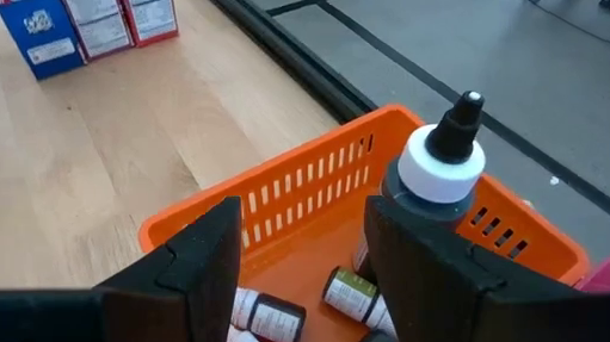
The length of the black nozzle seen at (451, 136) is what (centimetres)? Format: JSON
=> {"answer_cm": 2.5}
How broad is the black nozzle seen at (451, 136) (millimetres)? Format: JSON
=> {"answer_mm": 12}
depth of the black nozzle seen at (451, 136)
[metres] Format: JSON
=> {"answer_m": 0.127}
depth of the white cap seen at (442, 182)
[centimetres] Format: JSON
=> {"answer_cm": 13.2}
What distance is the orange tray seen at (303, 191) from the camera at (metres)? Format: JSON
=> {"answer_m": 0.208}
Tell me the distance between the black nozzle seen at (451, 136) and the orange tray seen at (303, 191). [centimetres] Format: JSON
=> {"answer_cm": 9.5}
